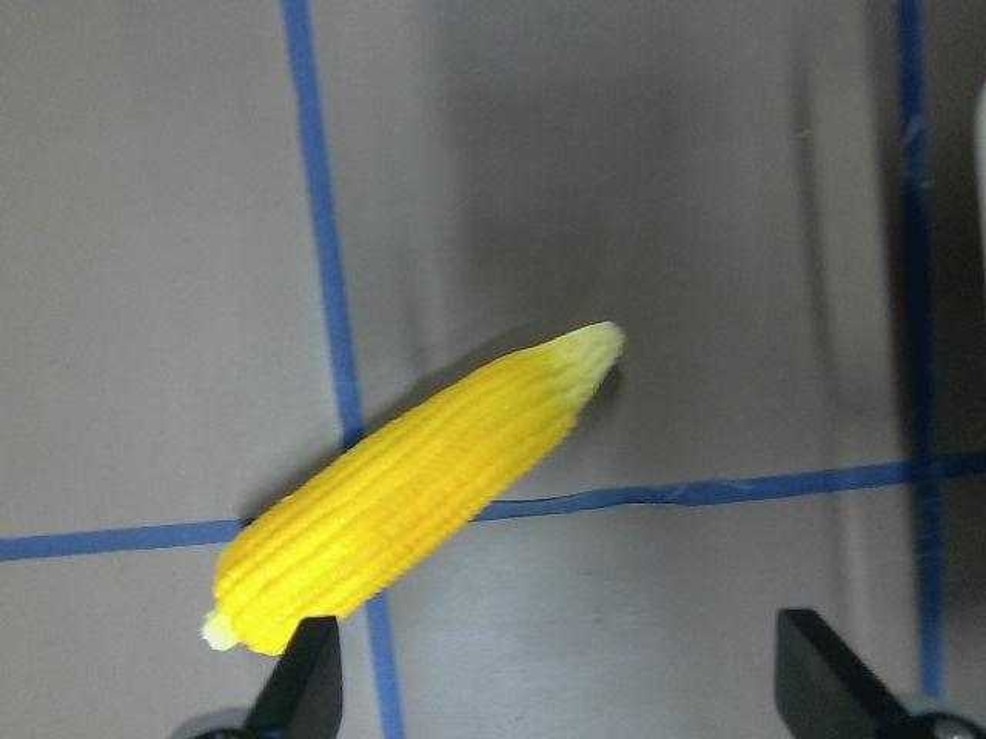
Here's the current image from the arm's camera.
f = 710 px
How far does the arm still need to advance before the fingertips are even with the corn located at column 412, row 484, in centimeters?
10.1
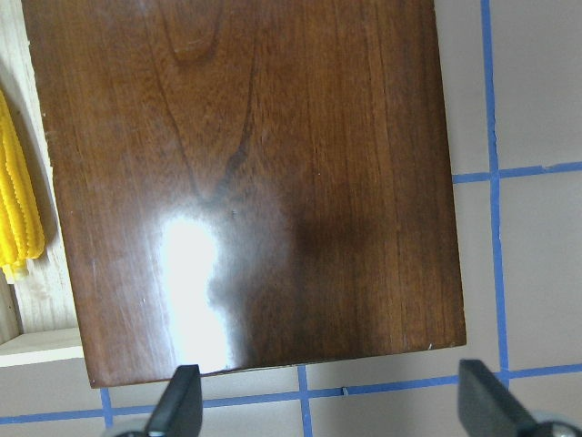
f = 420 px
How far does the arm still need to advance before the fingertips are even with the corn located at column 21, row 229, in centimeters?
18.1
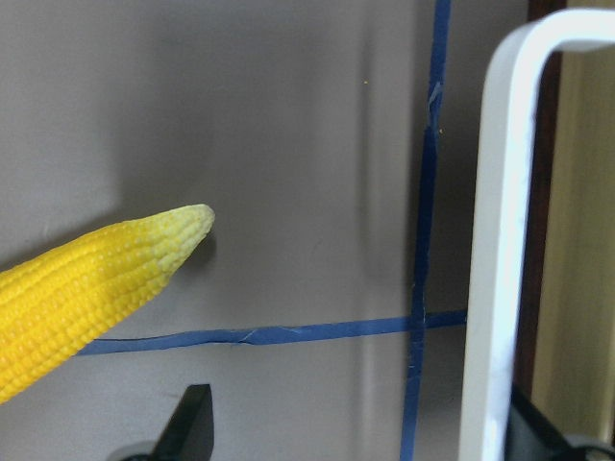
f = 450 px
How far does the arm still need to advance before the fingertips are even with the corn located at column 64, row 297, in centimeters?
3.3
